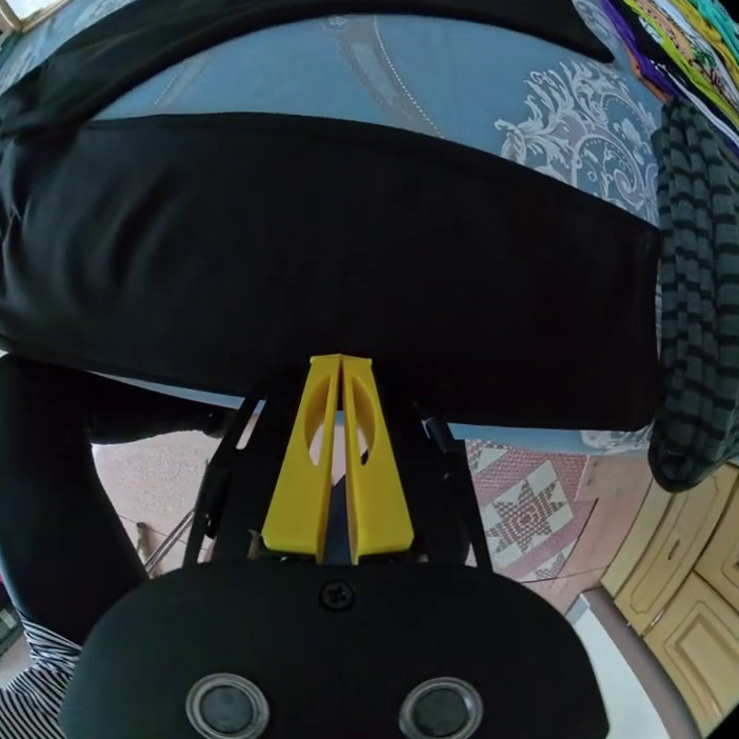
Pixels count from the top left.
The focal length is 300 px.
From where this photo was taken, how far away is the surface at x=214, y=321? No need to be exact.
Close to 185 mm.

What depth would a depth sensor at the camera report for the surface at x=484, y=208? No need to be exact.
Depth: 182 mm.

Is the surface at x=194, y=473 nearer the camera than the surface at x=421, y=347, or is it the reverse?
I'd say the surface at x=421, y=347.

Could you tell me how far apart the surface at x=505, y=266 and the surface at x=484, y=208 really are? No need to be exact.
I'd say 43 mm.

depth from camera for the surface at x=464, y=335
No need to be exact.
191 mm.

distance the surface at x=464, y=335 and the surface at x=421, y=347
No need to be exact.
~31 mm

